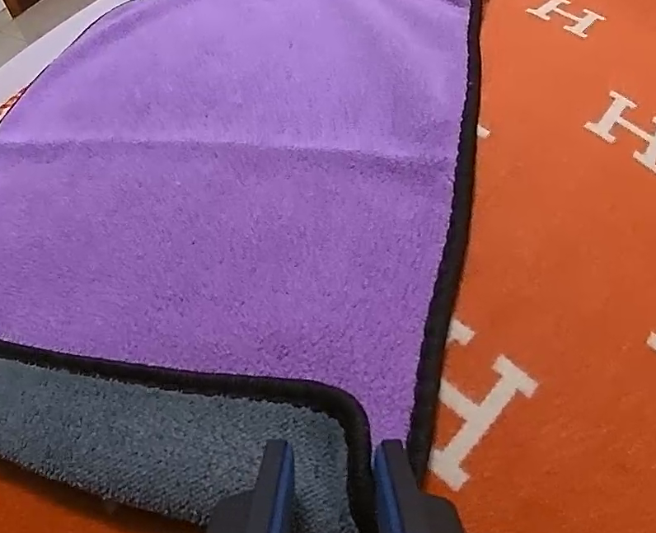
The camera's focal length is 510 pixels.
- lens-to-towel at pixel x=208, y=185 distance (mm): 212
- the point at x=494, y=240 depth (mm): 187
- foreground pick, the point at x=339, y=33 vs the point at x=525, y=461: point at x=525, y=461
